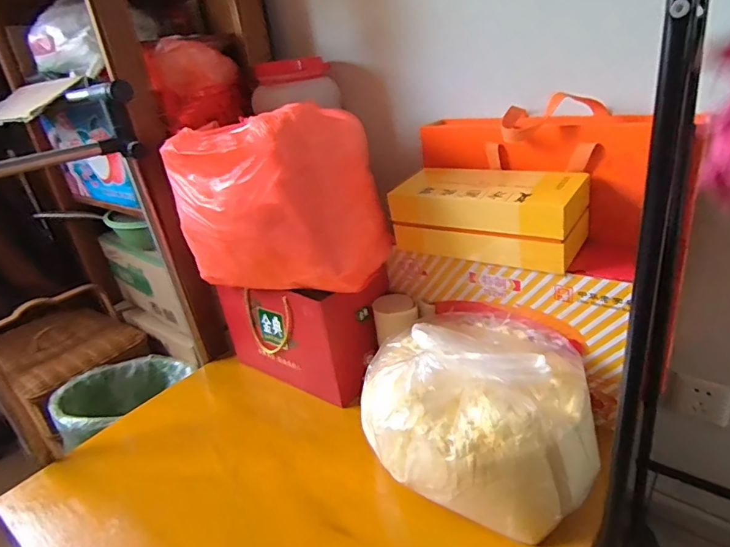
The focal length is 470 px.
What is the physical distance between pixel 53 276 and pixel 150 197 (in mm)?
703

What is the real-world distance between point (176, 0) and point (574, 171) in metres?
0.972

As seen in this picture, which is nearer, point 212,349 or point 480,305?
point 480,305

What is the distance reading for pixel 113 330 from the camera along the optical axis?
4.297ft

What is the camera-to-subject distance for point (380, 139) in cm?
97.4

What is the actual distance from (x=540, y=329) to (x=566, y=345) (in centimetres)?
4.5

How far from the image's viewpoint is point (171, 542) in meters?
0.643

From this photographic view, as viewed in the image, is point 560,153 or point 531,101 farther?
point 531,101

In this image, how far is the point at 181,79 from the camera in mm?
845

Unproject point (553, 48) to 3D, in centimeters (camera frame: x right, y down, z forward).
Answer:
(30.8, -36.6, 74.0)

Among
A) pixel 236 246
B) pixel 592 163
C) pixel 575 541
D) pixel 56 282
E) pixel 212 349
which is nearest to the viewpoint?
pixel 575 541

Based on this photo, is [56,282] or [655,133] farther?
[56,282]

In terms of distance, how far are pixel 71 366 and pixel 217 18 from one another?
2.848 ft

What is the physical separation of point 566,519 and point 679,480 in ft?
1.121

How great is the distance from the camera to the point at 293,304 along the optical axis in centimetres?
80.0

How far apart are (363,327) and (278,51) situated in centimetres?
62.2

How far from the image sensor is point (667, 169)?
0.333 metres

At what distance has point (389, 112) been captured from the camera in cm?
95.5

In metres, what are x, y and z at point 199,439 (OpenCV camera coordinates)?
(-0.281, 0.286, 0.828)

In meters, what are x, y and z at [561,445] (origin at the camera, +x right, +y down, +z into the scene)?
(0.228, 0.200, 0.526)

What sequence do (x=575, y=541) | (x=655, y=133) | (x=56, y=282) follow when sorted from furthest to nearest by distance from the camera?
(x=56, y=282) > (x=575, y=541) > (x=655, y=133)

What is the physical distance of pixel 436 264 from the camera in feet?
2.462

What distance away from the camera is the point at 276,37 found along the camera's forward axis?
39.19 inches
